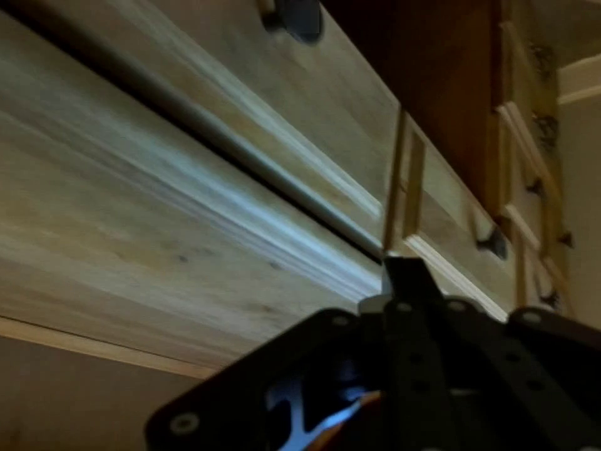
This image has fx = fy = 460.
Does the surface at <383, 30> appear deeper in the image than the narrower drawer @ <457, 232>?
yes
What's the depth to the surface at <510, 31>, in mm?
Looks like 629 mm.
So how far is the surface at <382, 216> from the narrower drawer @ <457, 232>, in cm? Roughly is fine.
Roughly 11 cm.
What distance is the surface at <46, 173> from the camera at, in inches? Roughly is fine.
Its depth is about 7 in.
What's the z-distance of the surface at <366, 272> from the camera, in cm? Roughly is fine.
Somewhere near 26 cm.
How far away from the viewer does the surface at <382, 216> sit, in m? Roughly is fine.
It's roughly 0.27 m from the lens.
